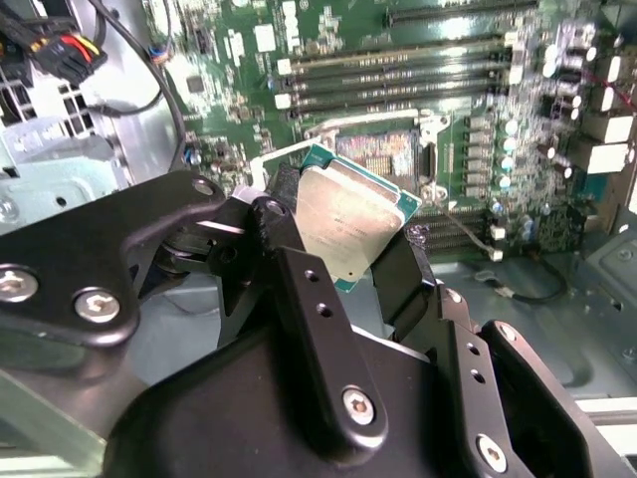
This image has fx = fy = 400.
the cpu at (351, 214) rearward offset from point (129, 395): 3.5 in
deeper object, point (321, 441) vs point (76, 95): Point (76, 95)
point (76, 95)–point (436, 154) distance: 10.1 in
which farther point (490, 17) vs point (479, 207): Point (479, 207)
camera-to-point (436, 154) distance: 11.1 in
point (622, 281) depth (from camera): 9.6 in
